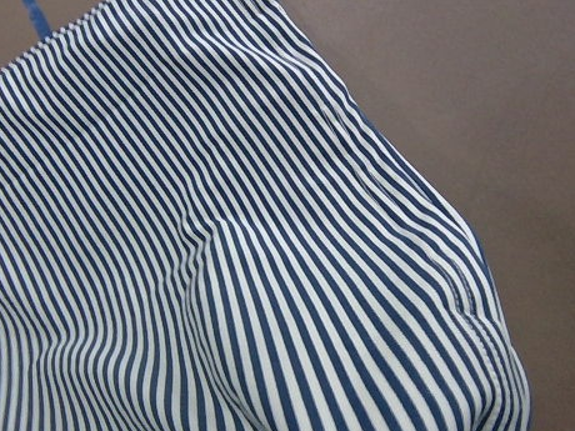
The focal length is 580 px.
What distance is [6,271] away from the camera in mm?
351

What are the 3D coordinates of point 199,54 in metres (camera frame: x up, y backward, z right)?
(0.098, -0.353, -0.054)

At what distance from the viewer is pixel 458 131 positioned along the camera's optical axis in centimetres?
33.4

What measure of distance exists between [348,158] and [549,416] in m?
0.172

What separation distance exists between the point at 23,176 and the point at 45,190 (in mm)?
19

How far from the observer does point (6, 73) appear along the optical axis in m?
0.387

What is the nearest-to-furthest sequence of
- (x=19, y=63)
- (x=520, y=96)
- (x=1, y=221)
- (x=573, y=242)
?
(x=573, y=242) → (x=520, y=96) → (x=1, y=221) → (x=19, y=63)

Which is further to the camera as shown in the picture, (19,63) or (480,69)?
(19,63)

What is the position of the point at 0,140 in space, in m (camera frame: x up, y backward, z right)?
(0.047, -0.364, -0.181)

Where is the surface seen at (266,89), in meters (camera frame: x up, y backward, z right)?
(0.074, -0.338, -0.012)

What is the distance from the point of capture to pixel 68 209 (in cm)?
35.2

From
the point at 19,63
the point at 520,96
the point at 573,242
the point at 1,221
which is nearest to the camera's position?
the point at 573,242

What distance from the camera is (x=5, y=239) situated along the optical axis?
35.6cm

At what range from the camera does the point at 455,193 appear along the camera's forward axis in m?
0.326

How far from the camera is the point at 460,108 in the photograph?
337mm

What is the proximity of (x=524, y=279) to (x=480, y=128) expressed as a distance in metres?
0.089

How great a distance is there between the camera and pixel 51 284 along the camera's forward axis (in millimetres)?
345

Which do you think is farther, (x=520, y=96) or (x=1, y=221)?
(x=1, y=221)

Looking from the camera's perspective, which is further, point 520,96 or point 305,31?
point 305,31

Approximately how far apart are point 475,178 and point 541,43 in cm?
9.1

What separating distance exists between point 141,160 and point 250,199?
75 millimetres

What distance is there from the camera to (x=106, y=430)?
30.7 centimetres

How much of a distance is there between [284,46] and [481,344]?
0.684 feet
